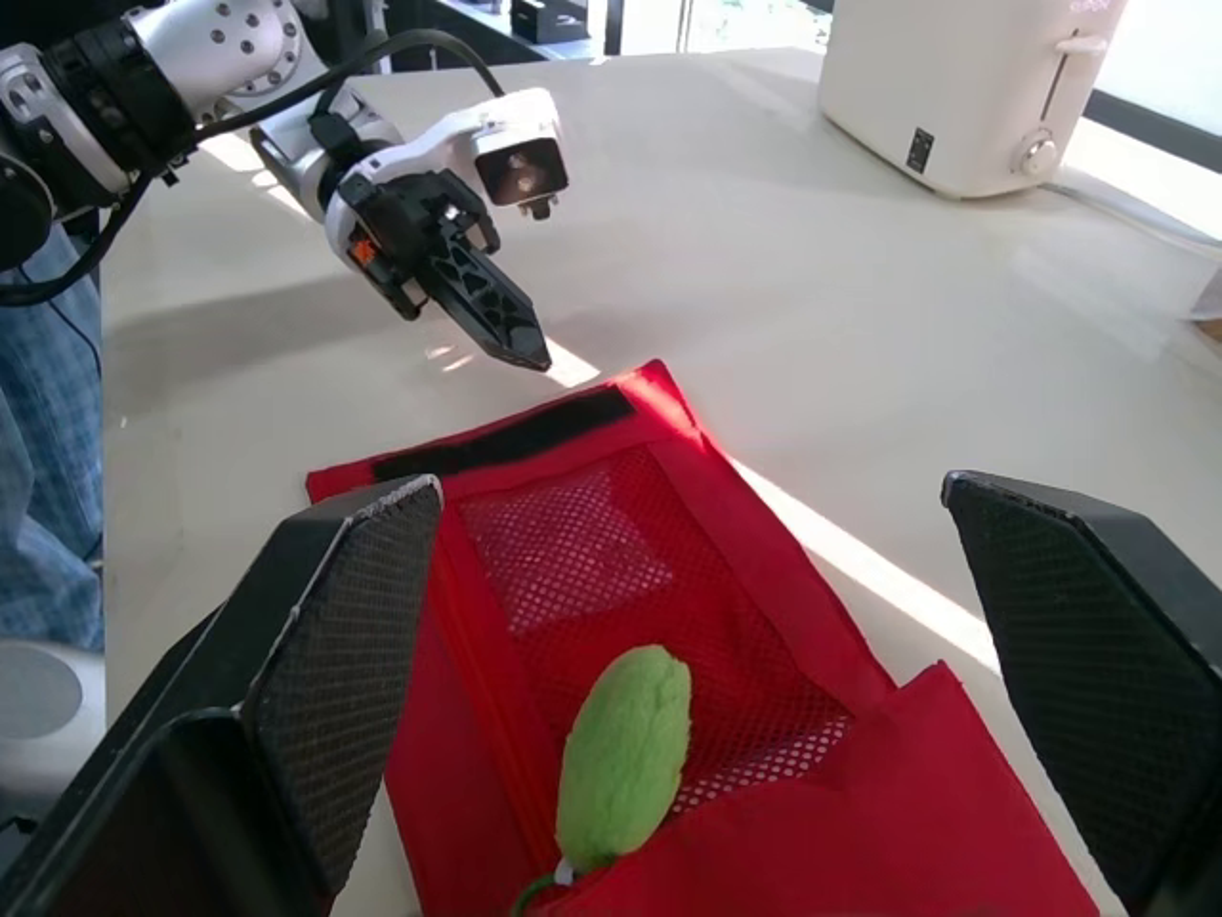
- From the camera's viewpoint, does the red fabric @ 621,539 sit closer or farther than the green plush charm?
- farther
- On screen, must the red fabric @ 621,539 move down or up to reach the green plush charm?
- down
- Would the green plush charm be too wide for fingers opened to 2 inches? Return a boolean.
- false
